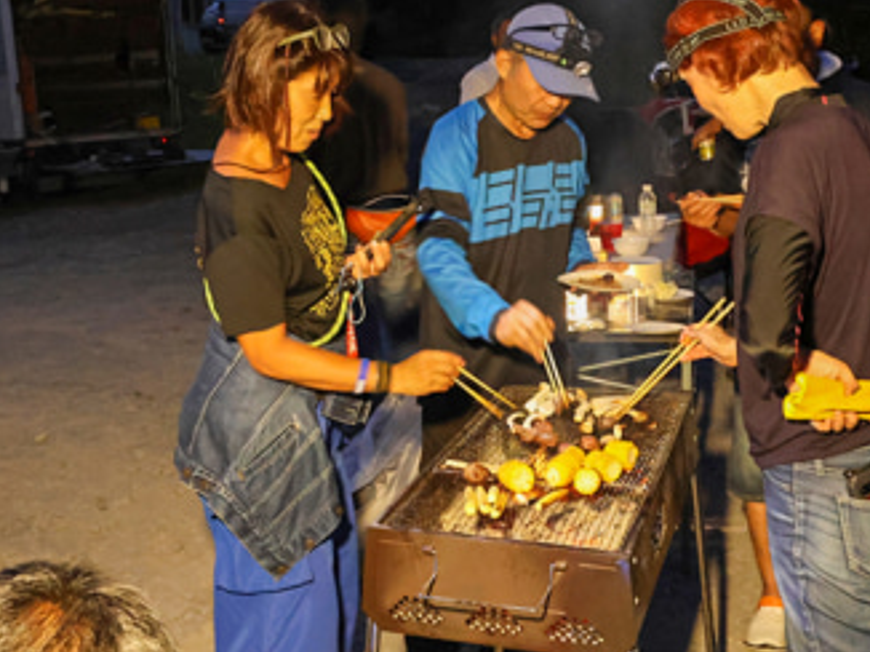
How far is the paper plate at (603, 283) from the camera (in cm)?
388.3
